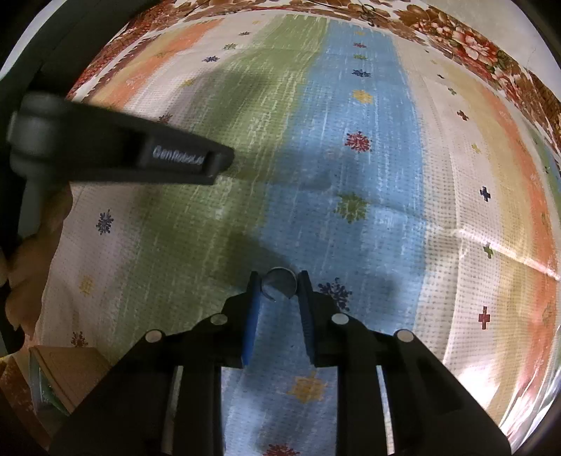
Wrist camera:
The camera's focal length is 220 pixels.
camera to pixel (247, 228) distance pls
Give it in inches. Tell me briefly.

Somewhere near 5.4 in.

Give me the range from the camera to pixel (221, 230). Give it in inches. Tell me briefly.

5.4 in.

how far is pixel (362, 315) from pixel (403, 335) in real life
Give it in inches. Tell me briefly.

Estimated: 2.1 in.

Find the depth of pixel (237, 47). Give it in inches. Tell me briefly.

8.9 in or so.

Quick sanity check: pixel (362, 315) more than 2 in out from the camera?

Yes

Tell which is farther away: pixel (403, 335) or pixel (217, 51). Answer in a sentence.

That would be pixel (217, 51).

the depth at pixel (357, 252), in inches? Answer in a sentence.

The depth is 5.0 in.

